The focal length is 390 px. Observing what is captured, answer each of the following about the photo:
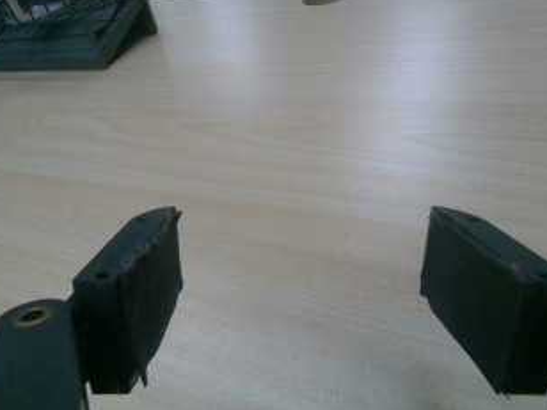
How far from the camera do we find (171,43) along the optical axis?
0.437 metres

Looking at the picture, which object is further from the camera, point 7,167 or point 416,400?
point 7,167

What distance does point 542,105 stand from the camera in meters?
0.235

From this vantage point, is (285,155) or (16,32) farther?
(16,32)

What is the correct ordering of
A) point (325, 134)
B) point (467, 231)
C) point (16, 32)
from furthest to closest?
point (16, 32) > point (325, 134) > point (467, 231)

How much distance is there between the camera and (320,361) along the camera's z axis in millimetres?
146

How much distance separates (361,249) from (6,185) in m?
0.258

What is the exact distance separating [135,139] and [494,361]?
0.273 m

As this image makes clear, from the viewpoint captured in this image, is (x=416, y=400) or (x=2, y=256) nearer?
(x=416, y=400)

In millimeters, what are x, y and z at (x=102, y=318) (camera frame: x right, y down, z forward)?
(-30, 20, 67)

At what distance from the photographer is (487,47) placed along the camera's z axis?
29.8 cm

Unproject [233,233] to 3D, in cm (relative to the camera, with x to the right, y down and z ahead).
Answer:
(-2.1, 1.5, 20.2)

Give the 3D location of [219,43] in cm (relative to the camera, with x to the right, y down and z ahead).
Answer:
(-5.7, -17.1, 40.6)

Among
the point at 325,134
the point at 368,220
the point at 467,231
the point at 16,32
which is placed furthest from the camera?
the point at 16,32

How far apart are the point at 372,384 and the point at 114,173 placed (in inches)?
8.26

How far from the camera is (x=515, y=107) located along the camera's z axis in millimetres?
238

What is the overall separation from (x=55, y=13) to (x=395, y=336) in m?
0.516

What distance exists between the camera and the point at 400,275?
0.167m

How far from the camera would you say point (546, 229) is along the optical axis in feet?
0.561

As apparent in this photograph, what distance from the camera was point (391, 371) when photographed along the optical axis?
5.46 inches

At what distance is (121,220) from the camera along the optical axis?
0.225m

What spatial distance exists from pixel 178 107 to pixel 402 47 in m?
0.194

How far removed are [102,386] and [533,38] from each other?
36.1 centimetres
